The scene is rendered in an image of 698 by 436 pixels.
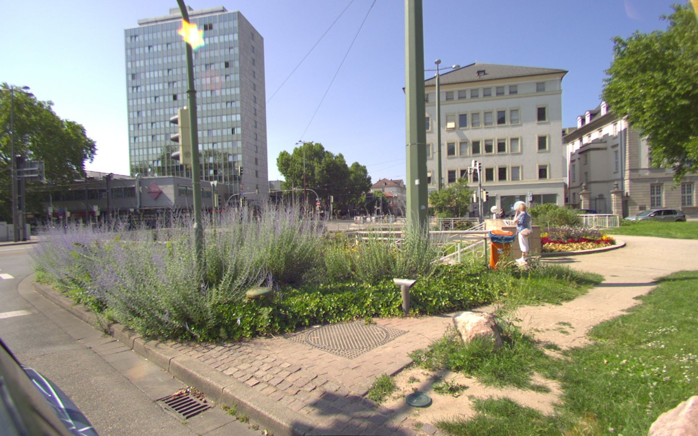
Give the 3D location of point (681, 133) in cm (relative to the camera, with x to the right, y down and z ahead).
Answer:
(1959, -471, 2101)

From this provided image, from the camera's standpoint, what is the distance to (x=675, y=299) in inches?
199

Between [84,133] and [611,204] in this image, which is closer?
[611,204]

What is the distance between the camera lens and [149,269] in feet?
18.4

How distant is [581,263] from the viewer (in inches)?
377

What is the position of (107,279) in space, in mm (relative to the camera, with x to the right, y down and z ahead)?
(-3788, 980, 5806)

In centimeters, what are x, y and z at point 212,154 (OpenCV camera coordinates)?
(-2821, -1293, 7773)

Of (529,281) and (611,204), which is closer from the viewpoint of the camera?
(529,281)

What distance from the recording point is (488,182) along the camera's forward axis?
160 feet

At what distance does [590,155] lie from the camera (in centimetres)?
5093

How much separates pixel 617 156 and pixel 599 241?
44938 millimetres

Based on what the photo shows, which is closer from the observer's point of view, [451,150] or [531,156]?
[531,156]

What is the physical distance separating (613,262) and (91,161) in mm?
76202

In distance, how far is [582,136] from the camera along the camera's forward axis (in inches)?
2275

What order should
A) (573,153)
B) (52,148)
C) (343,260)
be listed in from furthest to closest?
1. (573,153)
2. (52,148)
3. (343,260)

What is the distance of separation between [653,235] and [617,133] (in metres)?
37.5

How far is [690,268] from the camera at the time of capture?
8.14 metres

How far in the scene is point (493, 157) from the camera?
48.4 meters

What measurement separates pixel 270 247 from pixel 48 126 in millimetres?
65645

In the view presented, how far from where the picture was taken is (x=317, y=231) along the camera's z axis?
271 inches

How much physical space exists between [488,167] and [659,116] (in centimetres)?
2816

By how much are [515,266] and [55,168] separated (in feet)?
217

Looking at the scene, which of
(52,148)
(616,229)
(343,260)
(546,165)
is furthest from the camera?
(52,148)
